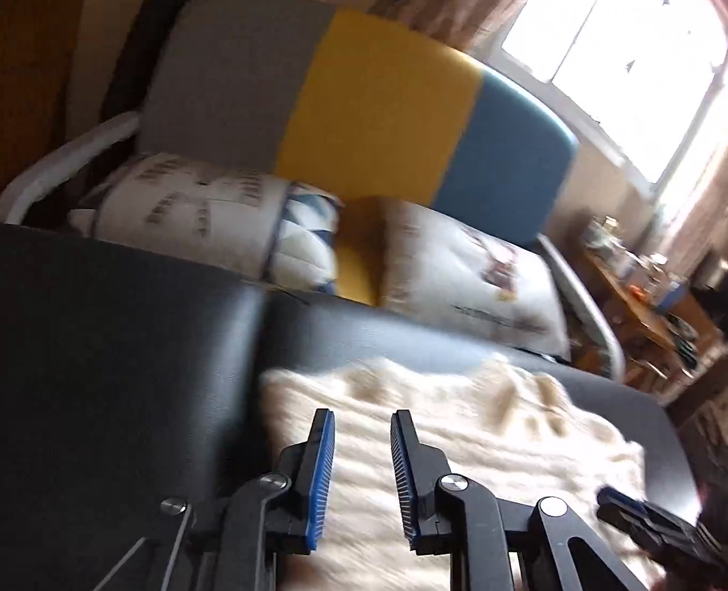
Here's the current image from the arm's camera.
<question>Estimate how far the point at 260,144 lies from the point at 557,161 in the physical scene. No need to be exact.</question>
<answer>Roughly 77cm.</answer>
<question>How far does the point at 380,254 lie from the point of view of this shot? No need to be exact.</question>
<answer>Roughly 75cm from the viewpoint.</answer>
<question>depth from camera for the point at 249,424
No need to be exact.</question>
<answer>It's 19cm away.</answer>
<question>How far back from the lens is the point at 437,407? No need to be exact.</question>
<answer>It's roughly 23cm from the lens.</answer>
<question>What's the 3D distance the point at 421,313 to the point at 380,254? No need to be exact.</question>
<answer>My estimate is 20cm.</answer>
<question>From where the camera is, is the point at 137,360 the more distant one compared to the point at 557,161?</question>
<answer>no</answer>
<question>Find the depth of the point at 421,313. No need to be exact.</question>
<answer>Somewhere near 61cm.</answer>
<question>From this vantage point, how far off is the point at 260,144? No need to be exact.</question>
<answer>65cm or so.</answer>
